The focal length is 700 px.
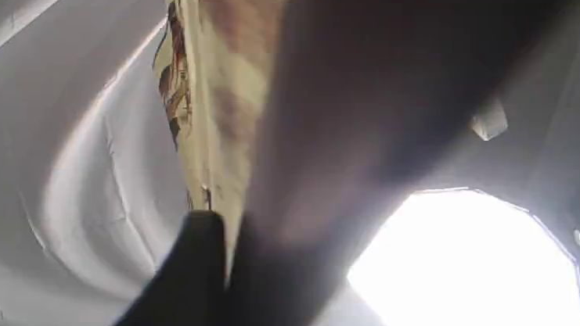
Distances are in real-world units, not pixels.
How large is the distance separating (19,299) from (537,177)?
2647 mm

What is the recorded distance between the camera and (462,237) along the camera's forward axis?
276.3 cm

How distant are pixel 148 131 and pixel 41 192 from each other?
0.989 ft

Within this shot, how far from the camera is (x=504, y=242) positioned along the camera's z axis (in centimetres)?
272.1

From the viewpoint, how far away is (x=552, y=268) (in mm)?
2665

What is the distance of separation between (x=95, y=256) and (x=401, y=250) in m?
1.263

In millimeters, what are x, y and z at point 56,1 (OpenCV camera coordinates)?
(-455, -315, 1329)

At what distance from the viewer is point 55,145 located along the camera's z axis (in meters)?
1.623

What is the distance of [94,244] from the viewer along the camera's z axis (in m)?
1.999

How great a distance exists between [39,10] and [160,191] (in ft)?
2.450

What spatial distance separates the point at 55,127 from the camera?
157.9 centimetres

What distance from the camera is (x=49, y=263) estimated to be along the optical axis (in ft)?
6.435

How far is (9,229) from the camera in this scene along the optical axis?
1.755 m

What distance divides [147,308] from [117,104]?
5.237 ft

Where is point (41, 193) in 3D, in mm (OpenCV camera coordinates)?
(-616, 77, 1726)

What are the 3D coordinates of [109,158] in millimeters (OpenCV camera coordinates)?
(-454, -10, 1760)

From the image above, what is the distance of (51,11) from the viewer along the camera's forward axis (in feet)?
4.392

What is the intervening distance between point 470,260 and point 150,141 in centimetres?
146.5
